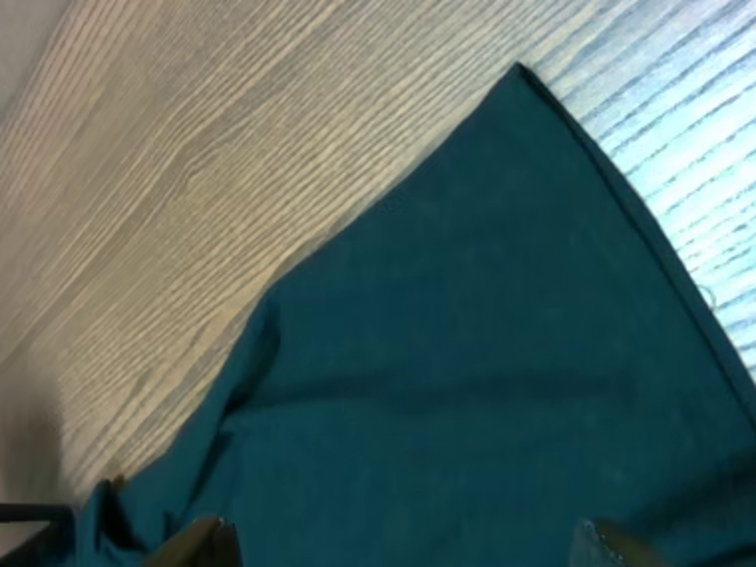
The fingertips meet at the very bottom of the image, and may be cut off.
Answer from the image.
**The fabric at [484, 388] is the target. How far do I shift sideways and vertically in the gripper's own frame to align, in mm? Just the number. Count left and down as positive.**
[-37, 87]

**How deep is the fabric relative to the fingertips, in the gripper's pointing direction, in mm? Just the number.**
190

